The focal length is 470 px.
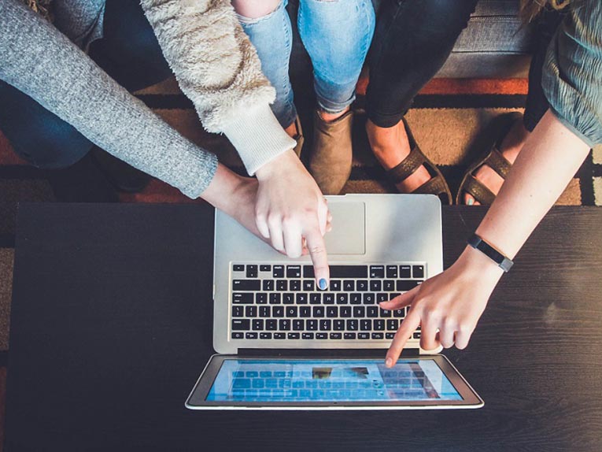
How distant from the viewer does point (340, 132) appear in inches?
44.0

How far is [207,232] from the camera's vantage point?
0.74 m

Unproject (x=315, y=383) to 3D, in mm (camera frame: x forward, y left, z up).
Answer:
(636, -20, -213)

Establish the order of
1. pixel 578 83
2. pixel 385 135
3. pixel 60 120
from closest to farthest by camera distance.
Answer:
pixel 578 83 → pixel 60 120 → pixel 385 135

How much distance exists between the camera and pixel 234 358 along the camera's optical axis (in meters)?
0.69

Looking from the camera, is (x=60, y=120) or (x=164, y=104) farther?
(x=164, y=104)

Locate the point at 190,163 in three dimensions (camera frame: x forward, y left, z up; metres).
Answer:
(0.68, 0.16, 0.09)

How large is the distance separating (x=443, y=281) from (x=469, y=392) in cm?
15

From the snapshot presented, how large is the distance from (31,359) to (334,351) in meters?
0.46

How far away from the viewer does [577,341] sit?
0.69 meters

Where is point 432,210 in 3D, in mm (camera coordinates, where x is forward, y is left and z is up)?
(718, -203, 24)

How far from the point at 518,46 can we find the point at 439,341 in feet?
2.49

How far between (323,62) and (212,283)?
0.47 m

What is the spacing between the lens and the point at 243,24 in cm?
76

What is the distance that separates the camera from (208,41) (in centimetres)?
65

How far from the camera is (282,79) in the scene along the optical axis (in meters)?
0.91

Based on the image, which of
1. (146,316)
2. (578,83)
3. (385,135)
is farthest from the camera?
(385,135)

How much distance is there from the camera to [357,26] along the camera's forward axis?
831 mm

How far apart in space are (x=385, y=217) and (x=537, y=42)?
0.63 metres

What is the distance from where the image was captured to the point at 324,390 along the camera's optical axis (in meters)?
0.62

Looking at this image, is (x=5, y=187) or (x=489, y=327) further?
(x=5, y=187)

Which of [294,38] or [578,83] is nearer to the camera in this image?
[578,83]

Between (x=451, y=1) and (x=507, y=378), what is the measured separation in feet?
2.05
